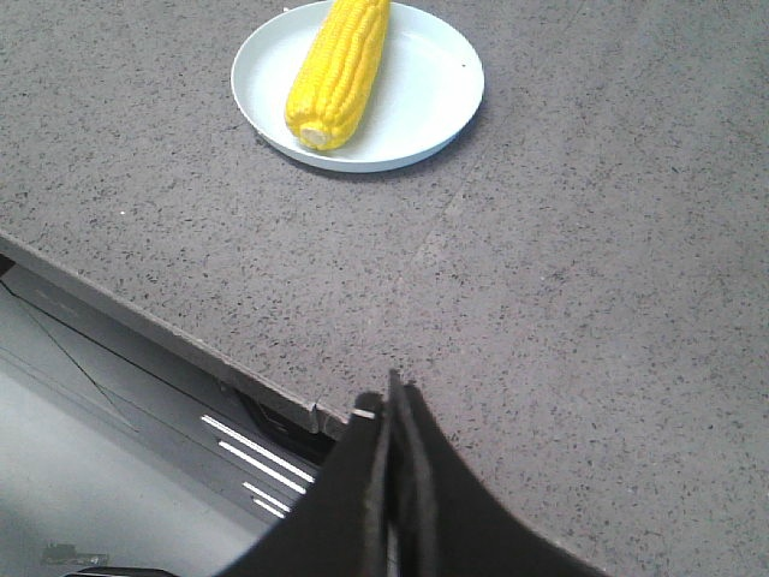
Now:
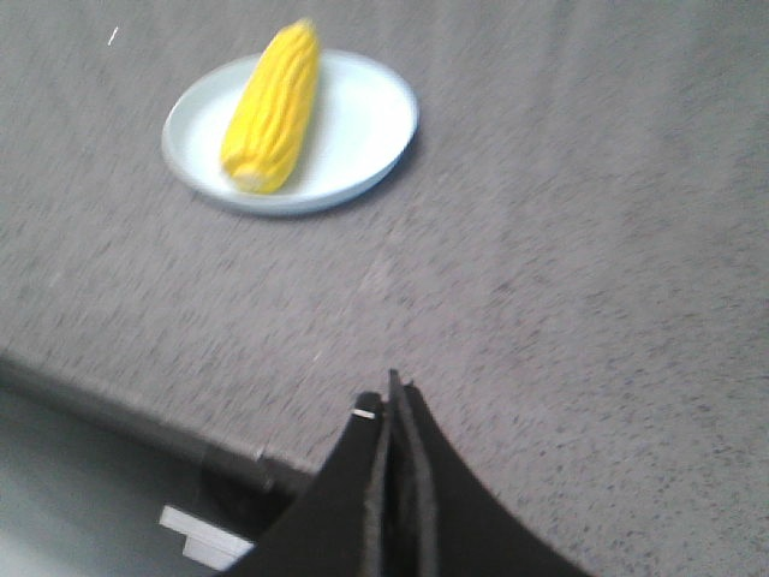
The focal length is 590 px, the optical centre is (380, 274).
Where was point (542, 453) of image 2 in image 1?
[575, 446]
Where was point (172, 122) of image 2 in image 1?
[241, 60]
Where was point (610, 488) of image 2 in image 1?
[635, 488]
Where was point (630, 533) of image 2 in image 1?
[647, 532]
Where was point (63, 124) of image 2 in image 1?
[130, 47]
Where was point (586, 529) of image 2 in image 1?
[607, 523]
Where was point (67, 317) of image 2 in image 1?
[134, 254]
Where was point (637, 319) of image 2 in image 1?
[684, 324]
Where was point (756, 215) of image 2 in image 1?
out of view
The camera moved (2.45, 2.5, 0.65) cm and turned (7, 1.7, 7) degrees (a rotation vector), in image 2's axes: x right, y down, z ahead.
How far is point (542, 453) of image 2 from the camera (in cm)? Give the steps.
Match in image 1: (575, 446)
Lens distortion: small
Without the rotation = (575, 446) rotated by (-7, -1.7, -7) degrees = (588, 500)
Disparity in y = 500 - 453 = 47 px
Pixels from centre = 500 - 274 = 226 px
Depth = (focal length · move down - pixels from centre · move ahead) / disparity = (590 · 2.5 - 226 · 0.65) / 47 = (1475 - 146.9) / 47 = 1328.1 / 47 = 28.3 cm
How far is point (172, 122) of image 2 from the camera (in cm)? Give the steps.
Match in image 1: (241, 60)
Lens distortion: small
Without the rotation = (241, 60) rotated by (-7, -1.7, -7) degrees = (207, 156)
Disparity in x = 207 - 172 = 35 px
Pixels from centre = 207 - 380 = -173 px
Depth = (focal length · move right - pixels from centre · move ahead) / disparity = (590 · 2.45 - (-173) · 0.65) / 35 = (1445.5 - (-112.45)) / 35 = 1557.95 / 35 = 44.5 cm
